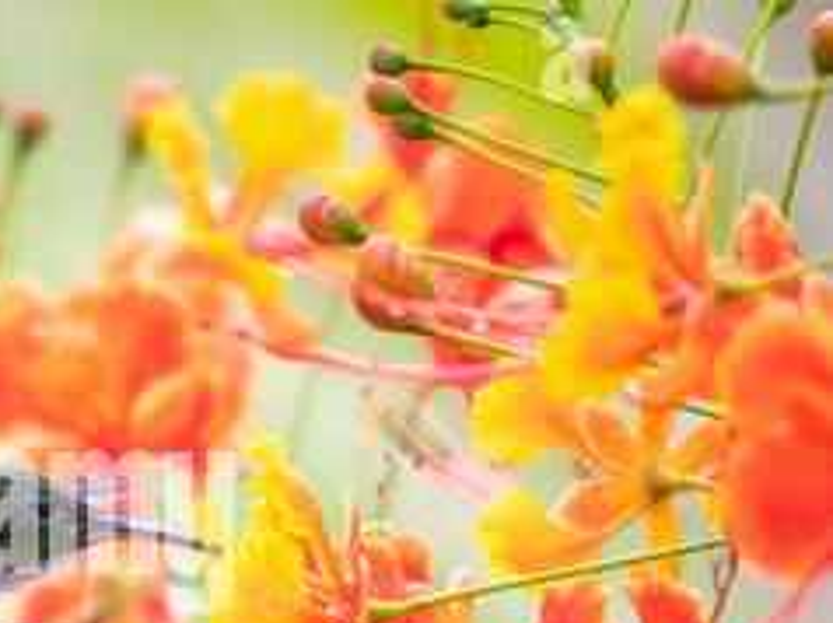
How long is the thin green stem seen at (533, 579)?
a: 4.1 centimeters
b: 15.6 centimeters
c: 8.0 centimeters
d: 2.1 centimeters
a
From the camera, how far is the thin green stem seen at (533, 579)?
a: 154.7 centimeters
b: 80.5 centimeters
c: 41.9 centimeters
c
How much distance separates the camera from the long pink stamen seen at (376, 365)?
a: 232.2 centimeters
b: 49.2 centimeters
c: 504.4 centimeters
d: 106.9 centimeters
b
